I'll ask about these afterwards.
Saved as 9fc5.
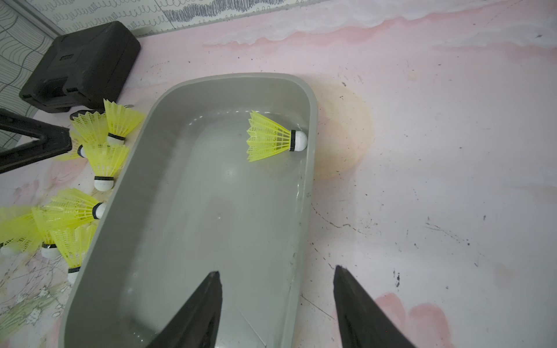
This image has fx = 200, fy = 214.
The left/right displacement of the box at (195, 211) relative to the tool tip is 11.9 cm left.
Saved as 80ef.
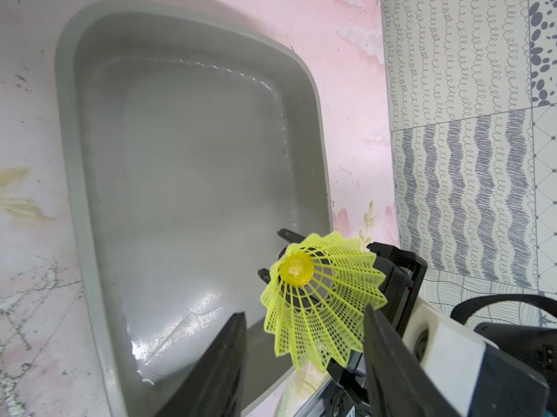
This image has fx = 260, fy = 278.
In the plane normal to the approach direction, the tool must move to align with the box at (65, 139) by 15.1 cm left and 3.9 cm up.
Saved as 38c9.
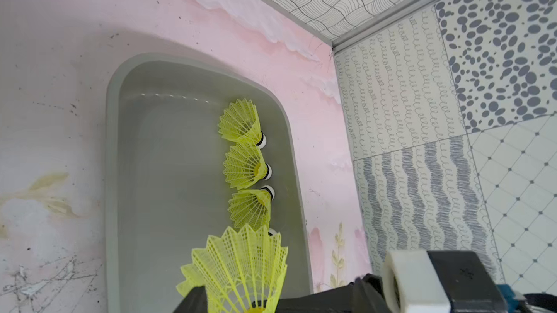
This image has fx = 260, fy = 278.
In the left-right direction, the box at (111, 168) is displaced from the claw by 13.9 cm left.
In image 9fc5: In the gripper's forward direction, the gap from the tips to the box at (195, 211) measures 16.5 cm.
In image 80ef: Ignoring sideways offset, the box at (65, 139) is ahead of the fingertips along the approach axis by 9.2 cm.
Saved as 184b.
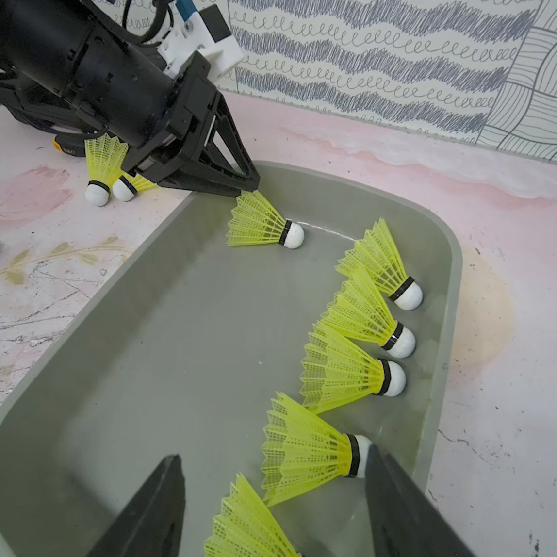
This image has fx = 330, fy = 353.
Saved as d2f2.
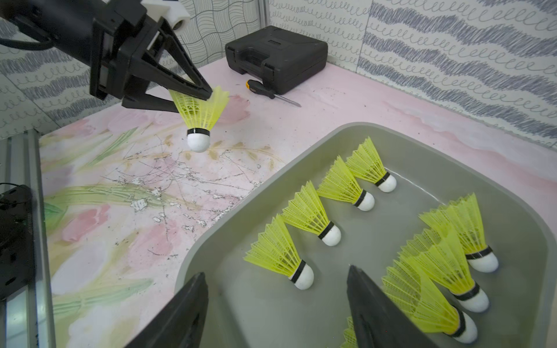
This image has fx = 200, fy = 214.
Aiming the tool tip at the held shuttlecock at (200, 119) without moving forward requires 9.5 cm left and 3.3 cm up.
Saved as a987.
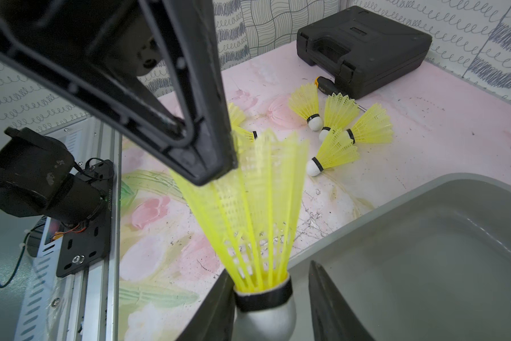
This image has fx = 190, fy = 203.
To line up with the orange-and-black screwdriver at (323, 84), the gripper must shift right.
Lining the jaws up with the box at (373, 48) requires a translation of 20.0 cm right and 11.5 cm up.
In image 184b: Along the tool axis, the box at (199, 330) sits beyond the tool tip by 19.5 cm.
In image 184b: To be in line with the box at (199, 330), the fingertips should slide 7.1 cm left.
